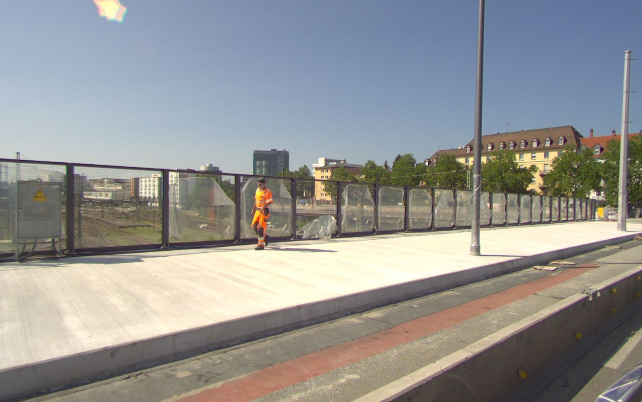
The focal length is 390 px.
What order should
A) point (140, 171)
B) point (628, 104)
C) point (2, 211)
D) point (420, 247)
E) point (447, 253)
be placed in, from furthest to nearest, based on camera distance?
1. point (628, 104)
2. point (420, 247)
3. point (447, 253)
4. point (140, 171)
5. point (2, 211)

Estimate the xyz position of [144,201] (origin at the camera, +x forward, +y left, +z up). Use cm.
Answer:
(884, 408, -1)

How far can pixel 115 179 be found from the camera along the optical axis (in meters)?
8.39

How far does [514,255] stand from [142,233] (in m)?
9.26

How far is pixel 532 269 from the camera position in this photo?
9.81 m

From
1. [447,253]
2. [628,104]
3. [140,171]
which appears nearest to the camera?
[140,171]

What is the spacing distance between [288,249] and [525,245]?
7922mm

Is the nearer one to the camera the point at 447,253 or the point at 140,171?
the point at 140,171

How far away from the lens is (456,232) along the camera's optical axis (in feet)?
53.2

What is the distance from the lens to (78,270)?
6356 millimetres

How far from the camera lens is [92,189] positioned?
26.2ft

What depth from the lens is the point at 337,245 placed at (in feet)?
35.4

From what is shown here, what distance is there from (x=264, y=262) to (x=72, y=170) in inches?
170

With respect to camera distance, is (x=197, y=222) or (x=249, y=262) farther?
(x=197, y=222)

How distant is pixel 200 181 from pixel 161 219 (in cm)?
137

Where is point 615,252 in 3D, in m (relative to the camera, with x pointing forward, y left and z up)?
(14.16, -10.13, -1.71)

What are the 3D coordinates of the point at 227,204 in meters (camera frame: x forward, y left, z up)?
(10.20, 2.46, -0.09)

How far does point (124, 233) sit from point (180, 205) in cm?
149

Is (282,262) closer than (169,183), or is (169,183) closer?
(282,262)

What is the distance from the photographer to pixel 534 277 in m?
8.92

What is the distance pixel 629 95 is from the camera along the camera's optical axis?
22737mm

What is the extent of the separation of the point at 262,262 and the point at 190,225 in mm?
2750

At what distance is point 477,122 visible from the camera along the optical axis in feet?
33.9
